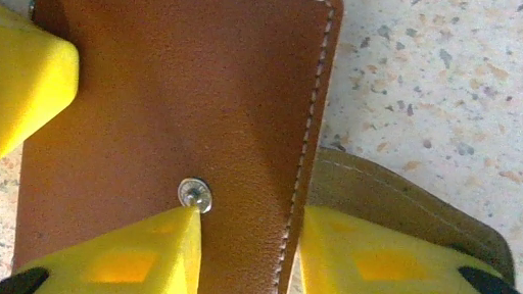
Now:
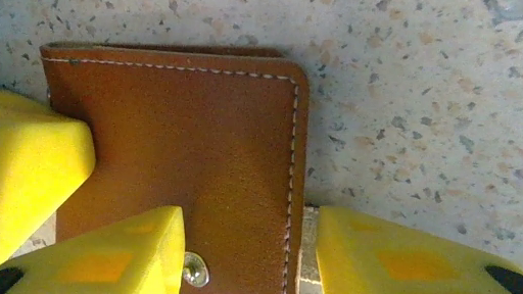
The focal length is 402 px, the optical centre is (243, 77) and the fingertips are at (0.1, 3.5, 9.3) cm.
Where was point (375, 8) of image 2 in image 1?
out of view
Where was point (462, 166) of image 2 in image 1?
[437, 81]
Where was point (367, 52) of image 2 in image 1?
out of view
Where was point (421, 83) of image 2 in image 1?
out of view
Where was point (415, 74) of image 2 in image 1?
out of view
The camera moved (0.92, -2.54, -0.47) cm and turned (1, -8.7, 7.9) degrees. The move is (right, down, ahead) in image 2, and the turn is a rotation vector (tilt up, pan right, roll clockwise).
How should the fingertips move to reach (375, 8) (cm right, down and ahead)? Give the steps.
In image 1: out of view, so can't triangulate
Depth ~ 9.1 cm
Right of the camera = (x - centre x) * depth / focal length = (375 - 243) * 9.1 / 402 = 3.0 cm
Down from the camera = (y - centre y) * depth / focal length = (8 - 77) * 9.1 / 402 = -1.6 cm
From the fingertips = (right, down, depth) - fingertips = (3.0, -1.6, 9.1) - (0.1, 3.5, 9.3) = (2.9, -5.1, -0.2) cm
Between the fingers? no
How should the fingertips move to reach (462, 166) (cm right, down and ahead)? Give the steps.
In image 1: (437, 81)
Lens distortion: small
With the camera's turn undone = (437, 81) rotated by (-1, 8.7, -7.9) degrees = (518, 55)
Parallax in y = 55 - 166 = -111 px
Pixels from centre = 55 - 77 = -22 px
Depth = (focal length * move down - pixels from centre * move ahead) / parallax = (402 * (-2.54) - (-22) * (-0.47)) / (-111) = (-1021.08 - 10.34) / (-111) = -1031.42 / (-111) = 9.3 cm
Right of the camera = (x - centre x) * depth / focal length = (462 - 243) * 9.3 / 402 = 5.1 cm
Down from the camera = (y - centre y) * depth / focal length = (166 - 77) * 9.3 / 402 = 2.1 cm
From the fingertips = (right, down, depth) - fingertips = (5.1, 2.1, 9.3) - (0.1, 3.5, 9.3) = (5.0, -1.4, 0.0) cm
Between the fingers? maybe
